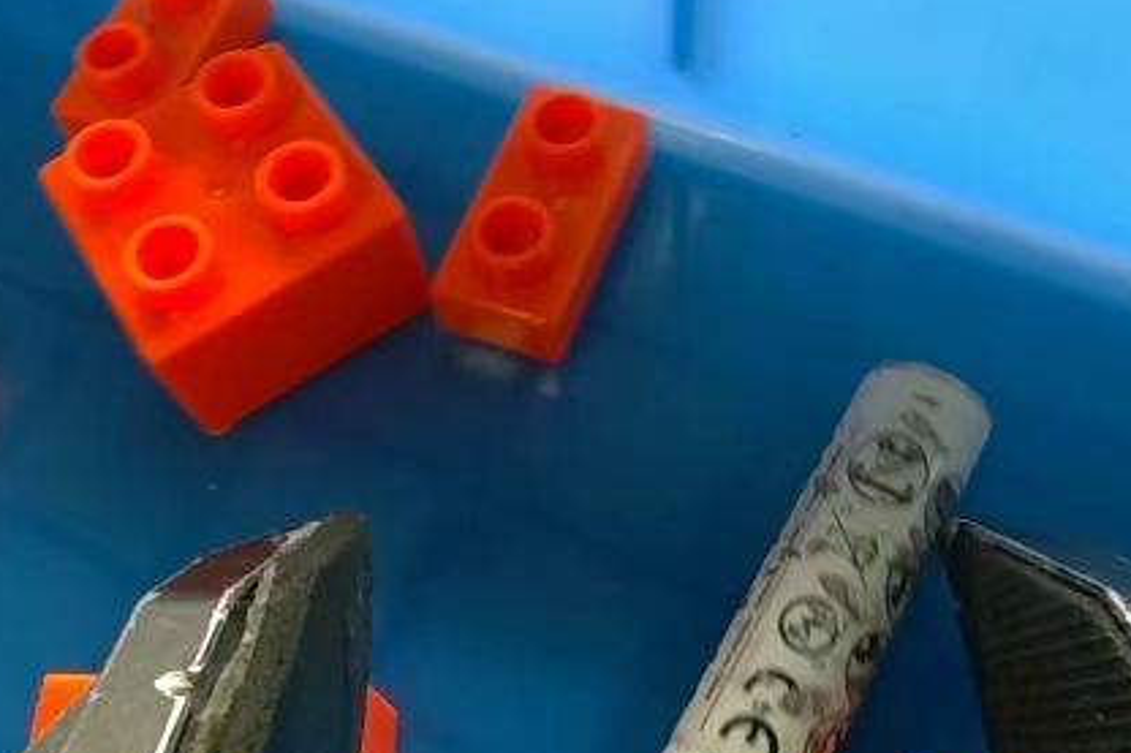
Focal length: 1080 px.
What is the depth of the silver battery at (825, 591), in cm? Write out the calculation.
Physical span ≈ 1.3 cm
Edge pixels: (764, 561), (893, 625)
Span in pixels = sqrt((893 - 764)^2 + (625 - 561)^2) = 144 px
Distance = focal length * physical span / span in pixels = 1080 * 1.3 / 144 = 9.8 cm
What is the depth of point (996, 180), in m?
0.12
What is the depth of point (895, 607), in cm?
10.3
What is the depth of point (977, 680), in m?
0.10
